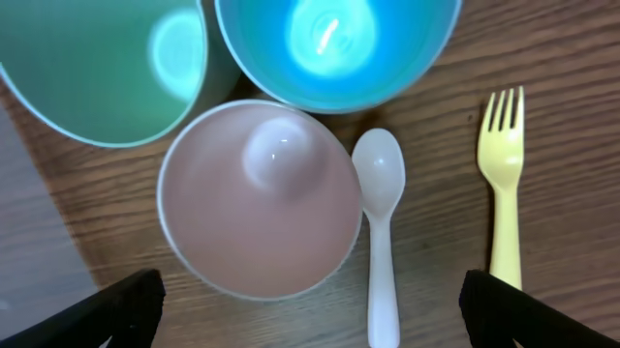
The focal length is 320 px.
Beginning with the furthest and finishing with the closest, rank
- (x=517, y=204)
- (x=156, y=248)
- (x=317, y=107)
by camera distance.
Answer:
1. (x=156, y=248)
2. (x=517, y=204)
3. (x=317, y=107)

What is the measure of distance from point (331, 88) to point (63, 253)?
0.219 metres

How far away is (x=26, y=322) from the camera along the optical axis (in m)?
0.239

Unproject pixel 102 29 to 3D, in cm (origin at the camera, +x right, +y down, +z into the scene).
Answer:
(-9.3, -6.5, 14.1)

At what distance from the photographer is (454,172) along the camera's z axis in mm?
189

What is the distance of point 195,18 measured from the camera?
17.6 cm

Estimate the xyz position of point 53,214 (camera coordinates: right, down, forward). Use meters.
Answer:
(-0.174, 0.029, 0.214)

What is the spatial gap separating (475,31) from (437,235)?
12.1 cm

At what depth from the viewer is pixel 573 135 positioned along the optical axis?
17.9 cm

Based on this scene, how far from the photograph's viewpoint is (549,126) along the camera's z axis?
179mm

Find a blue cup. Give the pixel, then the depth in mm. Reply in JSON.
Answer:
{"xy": [333, 48], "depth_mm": 176}

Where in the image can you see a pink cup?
[260, 197]

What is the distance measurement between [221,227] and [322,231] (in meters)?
0.043

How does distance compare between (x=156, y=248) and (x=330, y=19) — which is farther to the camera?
(x=156, y=248)

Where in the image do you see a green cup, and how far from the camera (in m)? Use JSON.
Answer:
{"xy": [97, 68], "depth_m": 0.137}

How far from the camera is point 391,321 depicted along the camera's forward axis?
213 mm

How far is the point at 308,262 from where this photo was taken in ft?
0.417

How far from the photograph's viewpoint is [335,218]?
129 mm

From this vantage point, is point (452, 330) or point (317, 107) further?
point (452, 330)

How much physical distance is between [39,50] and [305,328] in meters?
0.215
